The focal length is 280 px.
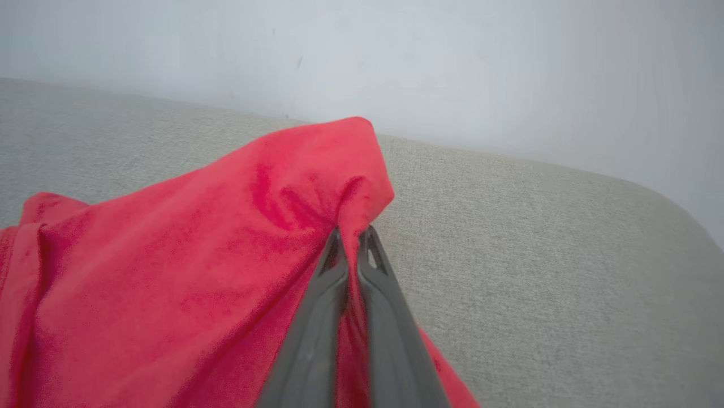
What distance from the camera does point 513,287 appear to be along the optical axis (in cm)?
17.1

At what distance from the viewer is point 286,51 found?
363 millimetres

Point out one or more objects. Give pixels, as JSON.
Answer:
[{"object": "red garment", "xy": [197, 255]}]

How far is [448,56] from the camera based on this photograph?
0.334 meters

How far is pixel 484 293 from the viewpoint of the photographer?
16.7 cm

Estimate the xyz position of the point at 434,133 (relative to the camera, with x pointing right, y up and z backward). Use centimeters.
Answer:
(10.7, 13.5, -40.6)

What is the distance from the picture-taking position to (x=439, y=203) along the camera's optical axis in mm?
217

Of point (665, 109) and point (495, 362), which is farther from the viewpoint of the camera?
point (665, 109)

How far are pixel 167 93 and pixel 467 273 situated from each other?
52.3 cm

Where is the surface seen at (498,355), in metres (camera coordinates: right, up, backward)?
(0.072, -0.069, -0.144)

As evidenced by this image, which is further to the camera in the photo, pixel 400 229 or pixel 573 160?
pixel 573 160

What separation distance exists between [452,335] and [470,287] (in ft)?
0.112

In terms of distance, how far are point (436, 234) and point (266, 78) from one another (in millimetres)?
350

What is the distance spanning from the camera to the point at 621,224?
225 mm

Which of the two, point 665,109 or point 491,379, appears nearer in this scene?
point 491,379

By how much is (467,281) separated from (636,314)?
11.1 centimetres

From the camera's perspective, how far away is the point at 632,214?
23.7cm

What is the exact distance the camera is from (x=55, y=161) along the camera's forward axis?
214 millimetres
